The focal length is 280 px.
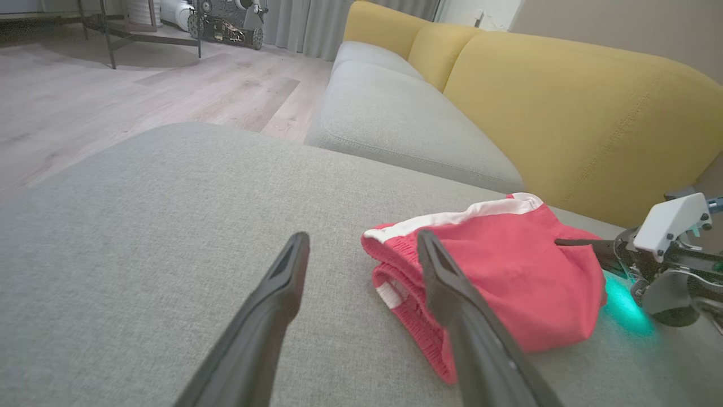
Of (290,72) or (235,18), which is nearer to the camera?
(290,72)

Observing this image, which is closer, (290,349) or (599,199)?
(290,349)

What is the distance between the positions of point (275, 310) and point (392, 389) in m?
0.14

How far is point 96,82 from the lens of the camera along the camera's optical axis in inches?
49.66

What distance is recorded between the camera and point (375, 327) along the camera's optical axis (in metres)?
0.20

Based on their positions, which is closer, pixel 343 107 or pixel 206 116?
pixel 343 107

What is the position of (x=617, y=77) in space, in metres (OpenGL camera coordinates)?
(0.554, 0.301, -0.570)

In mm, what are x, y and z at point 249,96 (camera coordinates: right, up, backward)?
(-661, 702, -1611)

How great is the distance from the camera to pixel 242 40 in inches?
105.99

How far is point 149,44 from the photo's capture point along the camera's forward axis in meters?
1.99

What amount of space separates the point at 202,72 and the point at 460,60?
159.1 centimetres

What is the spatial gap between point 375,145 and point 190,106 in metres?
1.16

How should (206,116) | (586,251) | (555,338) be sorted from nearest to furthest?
(555,338), (586,251), (206,116)

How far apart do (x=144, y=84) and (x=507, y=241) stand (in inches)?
71.49

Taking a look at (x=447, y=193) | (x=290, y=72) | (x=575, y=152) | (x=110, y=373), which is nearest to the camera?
(x=110, y=373)

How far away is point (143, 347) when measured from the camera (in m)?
0.16

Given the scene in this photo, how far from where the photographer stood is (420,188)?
0.40m

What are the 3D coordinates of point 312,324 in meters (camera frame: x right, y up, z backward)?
(-0.035, -0.076, -0.194)

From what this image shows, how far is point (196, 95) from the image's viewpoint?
142.3 cm

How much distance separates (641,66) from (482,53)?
2.436 feet

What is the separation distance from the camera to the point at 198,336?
6.72 inches

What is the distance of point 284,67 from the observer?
2.43m

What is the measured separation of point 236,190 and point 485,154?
2.063ft
